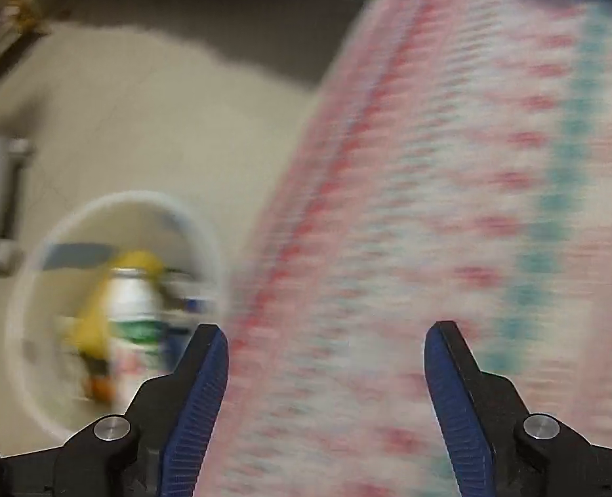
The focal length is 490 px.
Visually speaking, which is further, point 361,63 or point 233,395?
point 361,63

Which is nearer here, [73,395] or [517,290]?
[517,290]

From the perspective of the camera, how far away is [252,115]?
80.2 cm

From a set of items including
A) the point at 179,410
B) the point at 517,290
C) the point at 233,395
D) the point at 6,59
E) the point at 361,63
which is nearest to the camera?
the point at 179,410

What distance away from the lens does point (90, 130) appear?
965 millimetres

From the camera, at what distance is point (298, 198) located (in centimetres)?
28.1

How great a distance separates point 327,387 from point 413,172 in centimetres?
12.4

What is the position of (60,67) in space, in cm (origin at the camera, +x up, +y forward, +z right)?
(49.0, 118.6, -69.7)

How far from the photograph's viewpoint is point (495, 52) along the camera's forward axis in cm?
27.9

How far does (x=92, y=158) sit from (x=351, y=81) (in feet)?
2.513

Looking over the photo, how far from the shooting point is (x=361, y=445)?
0.208m

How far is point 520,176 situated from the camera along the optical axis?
0.239 metres

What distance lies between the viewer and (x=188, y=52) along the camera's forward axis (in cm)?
96.4

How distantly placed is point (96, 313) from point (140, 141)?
0.592 m

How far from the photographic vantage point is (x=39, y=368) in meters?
0.323

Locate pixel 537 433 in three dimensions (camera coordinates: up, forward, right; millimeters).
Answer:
(-28, 62, 33)

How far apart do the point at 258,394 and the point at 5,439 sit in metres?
0.711

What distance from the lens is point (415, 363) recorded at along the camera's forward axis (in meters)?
0.217

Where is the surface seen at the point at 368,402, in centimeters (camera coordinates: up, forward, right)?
(-7.1, 21.6, 2.8)

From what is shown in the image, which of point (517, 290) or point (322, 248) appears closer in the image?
point (517, 290)

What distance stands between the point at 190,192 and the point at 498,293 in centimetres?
62.8

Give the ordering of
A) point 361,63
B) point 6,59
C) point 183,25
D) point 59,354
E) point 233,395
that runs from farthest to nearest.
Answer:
point 6,59
point 183,25
point 59,354
point 361,63
point 233,395

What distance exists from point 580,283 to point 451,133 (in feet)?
0.371
